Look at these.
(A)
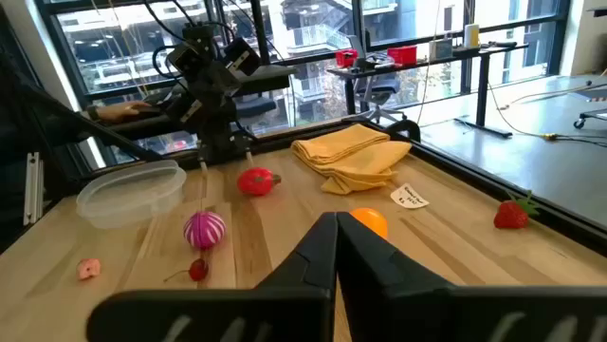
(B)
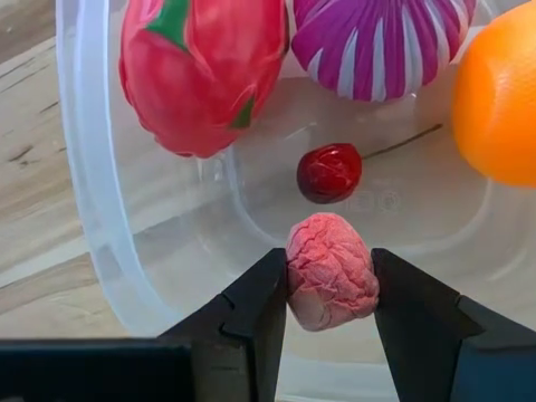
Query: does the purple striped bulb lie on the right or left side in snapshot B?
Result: Right.
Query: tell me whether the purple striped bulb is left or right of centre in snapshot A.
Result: Left.
